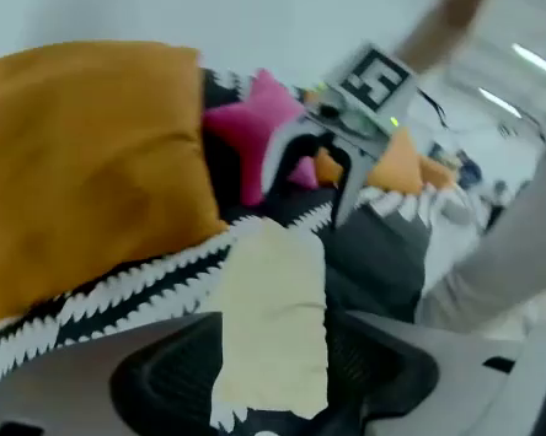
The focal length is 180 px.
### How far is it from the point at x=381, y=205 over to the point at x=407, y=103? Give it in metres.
0.387 m

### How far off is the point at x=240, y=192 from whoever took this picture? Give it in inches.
17.0 in

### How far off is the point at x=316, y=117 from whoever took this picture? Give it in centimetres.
18.5 cm

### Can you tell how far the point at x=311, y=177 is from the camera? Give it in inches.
19.7 in

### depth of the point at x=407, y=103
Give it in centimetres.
13.4 cm

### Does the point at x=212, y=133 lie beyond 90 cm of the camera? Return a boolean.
false

